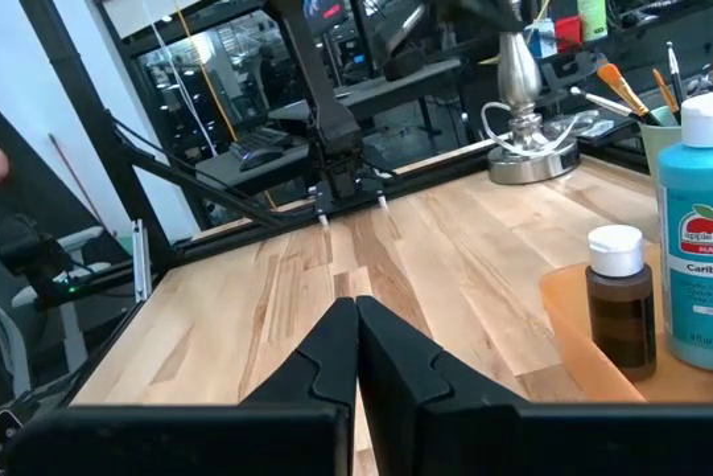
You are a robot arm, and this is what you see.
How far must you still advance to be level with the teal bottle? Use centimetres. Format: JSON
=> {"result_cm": 12.1}
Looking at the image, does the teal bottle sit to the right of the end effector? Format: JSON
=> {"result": true}
